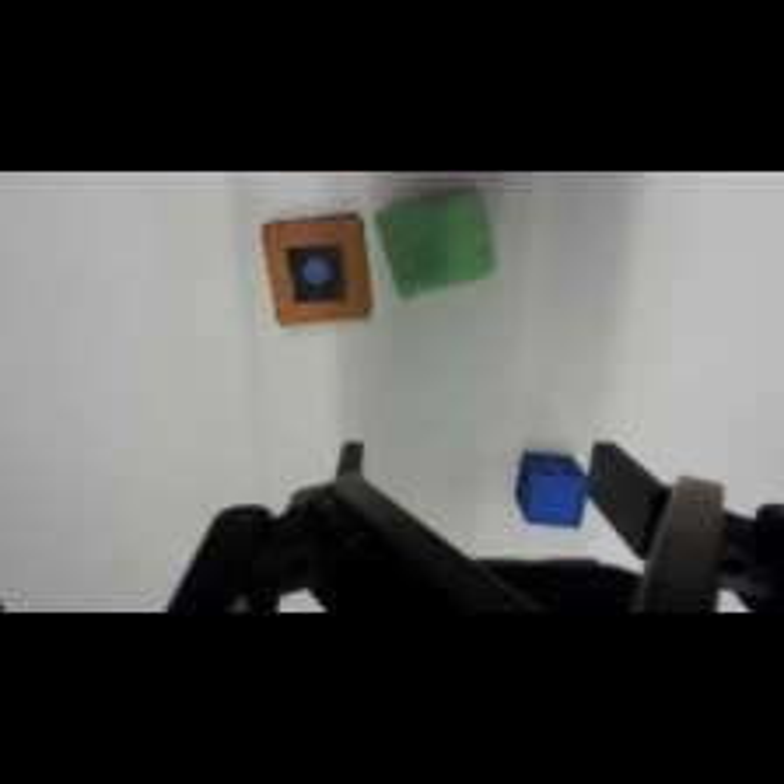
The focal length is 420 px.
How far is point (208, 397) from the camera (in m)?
0.458
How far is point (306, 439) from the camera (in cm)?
47.0
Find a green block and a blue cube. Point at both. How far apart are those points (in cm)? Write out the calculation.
Green block: pixel (435, 239), depth ≈ 36.9 cm
Blue cube: pixel (551, 488), depth ≈ 43.0 cm
Offset in the image plane ≈ 26.1 cm
Depth offset = 43.0 − 36.9 = 6.1 cm
Straight-line distance = √(offset in the image plane² + depth offset²) = √(26.1² + 6.1²) = 26.8 cm
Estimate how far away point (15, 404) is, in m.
0.463
